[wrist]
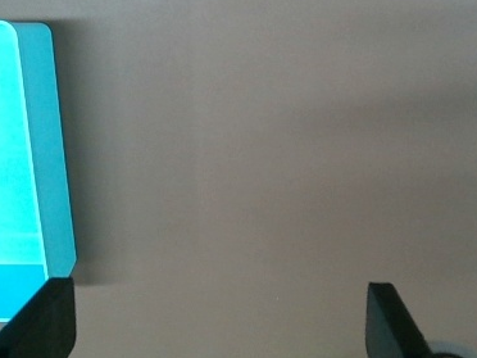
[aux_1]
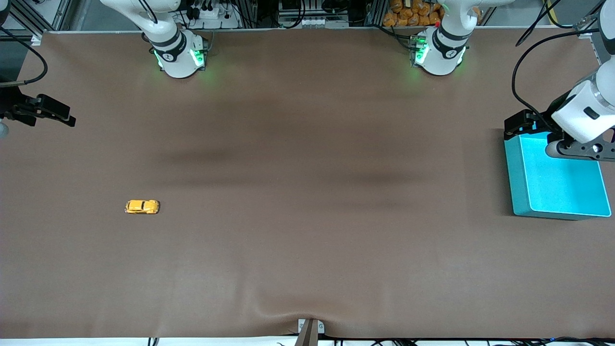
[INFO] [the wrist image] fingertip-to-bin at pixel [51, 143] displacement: left: 213 mm / up: 5 mm / forward: 386 mm
